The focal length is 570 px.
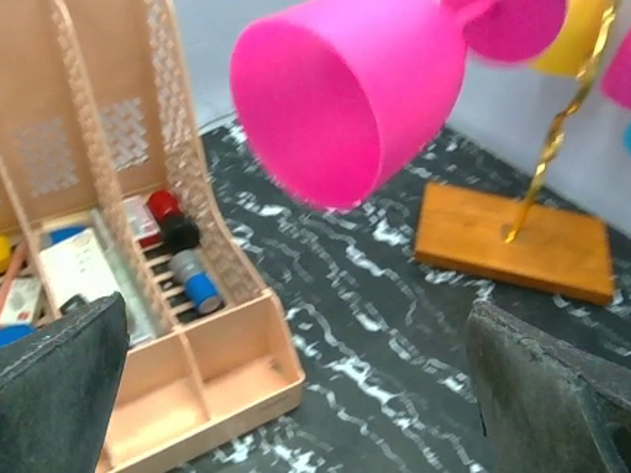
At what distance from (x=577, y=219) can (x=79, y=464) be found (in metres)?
0.672

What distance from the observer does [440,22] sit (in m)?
0.240

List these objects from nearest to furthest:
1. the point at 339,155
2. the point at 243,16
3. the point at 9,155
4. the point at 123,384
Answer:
the point at 339,155 < the point at 123,384 < the point at 9,155 < the point at 243,16

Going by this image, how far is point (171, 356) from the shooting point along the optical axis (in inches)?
17.95

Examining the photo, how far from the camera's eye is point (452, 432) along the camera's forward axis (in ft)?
1.641

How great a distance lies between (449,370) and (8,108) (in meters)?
0.477

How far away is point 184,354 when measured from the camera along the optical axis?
0.451 m

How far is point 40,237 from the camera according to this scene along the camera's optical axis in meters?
0.590

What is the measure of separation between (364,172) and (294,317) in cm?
35.9

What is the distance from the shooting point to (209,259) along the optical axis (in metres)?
0.592

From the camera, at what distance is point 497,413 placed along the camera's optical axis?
0.405 feet

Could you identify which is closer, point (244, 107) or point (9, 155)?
point (244, 107)

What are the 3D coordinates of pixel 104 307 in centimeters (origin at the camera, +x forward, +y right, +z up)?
(13.3, -5.0, -1.7)

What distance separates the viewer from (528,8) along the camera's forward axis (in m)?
0.302

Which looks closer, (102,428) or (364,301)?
(102,428)

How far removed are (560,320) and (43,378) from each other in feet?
1.927

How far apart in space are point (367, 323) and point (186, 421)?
20.4 cm

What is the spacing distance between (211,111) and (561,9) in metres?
0.584

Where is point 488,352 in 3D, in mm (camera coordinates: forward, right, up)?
(130, 39, -26)

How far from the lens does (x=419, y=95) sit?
8.84 inches

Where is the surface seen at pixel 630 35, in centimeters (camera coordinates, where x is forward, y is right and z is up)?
(55.1, 30.0, 19.2)

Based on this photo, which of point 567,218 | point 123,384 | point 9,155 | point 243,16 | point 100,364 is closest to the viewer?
point 100,364

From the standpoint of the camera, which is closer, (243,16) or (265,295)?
(265,295)
